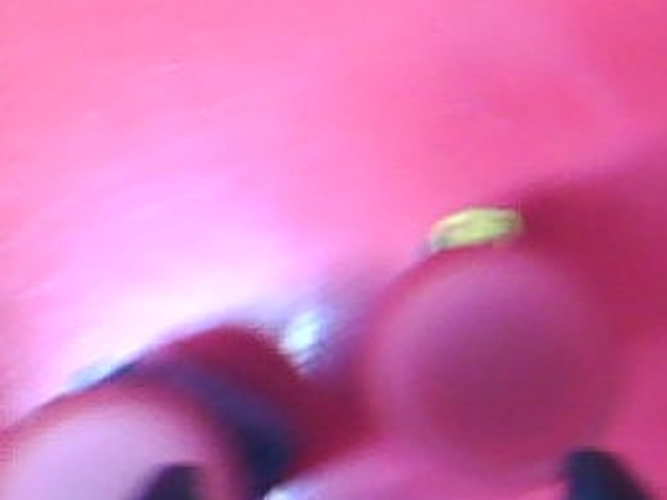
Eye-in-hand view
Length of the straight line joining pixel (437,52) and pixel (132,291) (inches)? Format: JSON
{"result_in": 3.3}
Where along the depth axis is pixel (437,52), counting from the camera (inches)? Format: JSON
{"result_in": 10.6}
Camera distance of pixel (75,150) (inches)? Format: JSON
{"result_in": 10.8}
